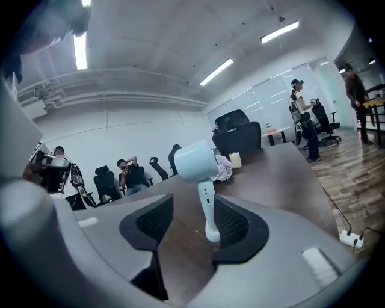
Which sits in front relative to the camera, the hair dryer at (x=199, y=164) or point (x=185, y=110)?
The hair dryer at (x=199, y=164) sits closer.
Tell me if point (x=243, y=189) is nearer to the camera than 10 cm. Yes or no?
no
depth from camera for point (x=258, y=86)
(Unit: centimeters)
Maybe 229.7 cm.
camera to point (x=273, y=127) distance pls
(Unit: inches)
Depth: 90.9 in.
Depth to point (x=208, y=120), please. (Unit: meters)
About 4.158 m.
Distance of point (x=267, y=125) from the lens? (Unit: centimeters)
Roughly 242.2 cm from the viewpoint.
